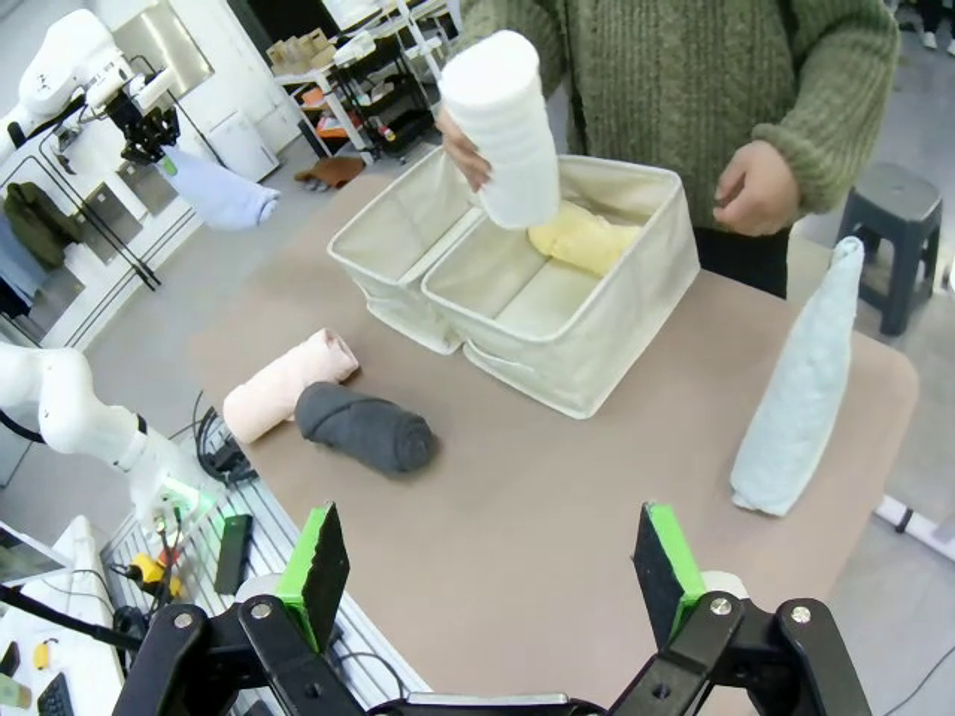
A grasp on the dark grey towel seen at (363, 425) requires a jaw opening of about 7.6 cm.
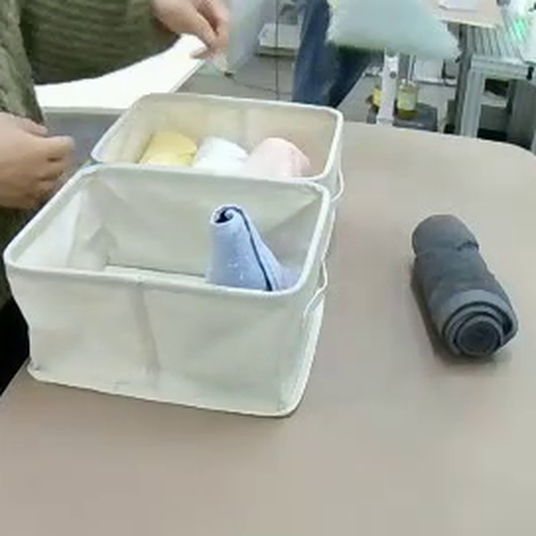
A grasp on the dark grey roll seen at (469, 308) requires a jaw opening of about 7.8 cm.
